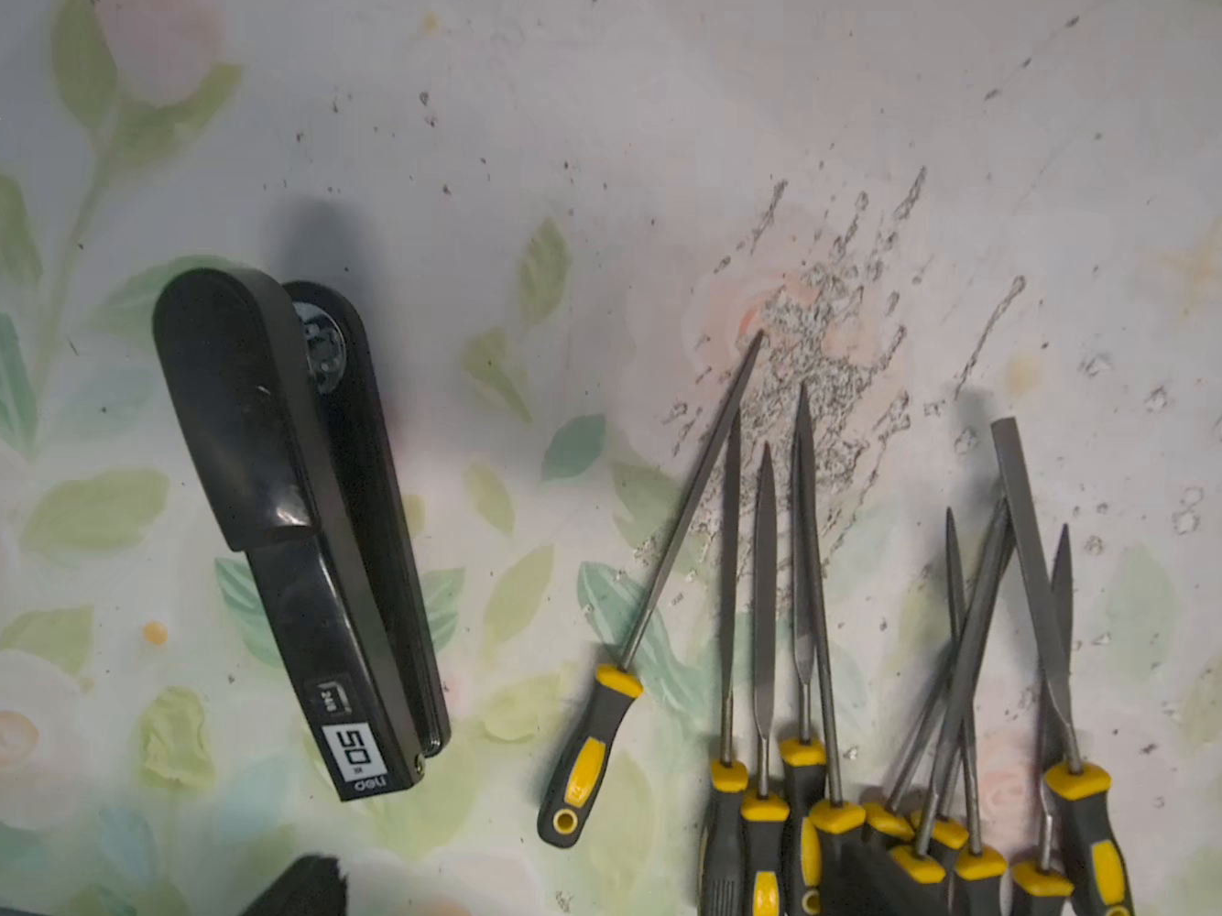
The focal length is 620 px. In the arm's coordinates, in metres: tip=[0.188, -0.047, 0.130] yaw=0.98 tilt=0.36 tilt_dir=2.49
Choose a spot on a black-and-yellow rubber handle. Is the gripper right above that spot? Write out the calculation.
Black-and-yellow rubber handle: at (580, 772)
Spot straight below the gripper: (583, 617)
Gap right in the image ≈ -0.002 m
Gap up in the image ≈ -0.047 m
Image right, in the arm's axes = (cos(yaw), sin(yaw)) = (cos(0.98), sin(0.98)) = (0.557, 0.830)
Image up, in the arm's axes = (-sin(yaw), cos(yaw)) = (-0.830, 0.557)
Move = gap right × image right + gap up × image up = -0.002 × (0.557, 0.830) + (-0.047) × (-0.830, 0.557) = (0.038, -0.028) m
Goal = tip + move = (0.188, -0.047) + (0.038, -0.028) = (0.226, -0.075) m
Distance to move = √(0.038² + (-0.028)²) = 0.047 m
Lined up (within 0.02 m)? 0.047 ≥ 0.02, so no
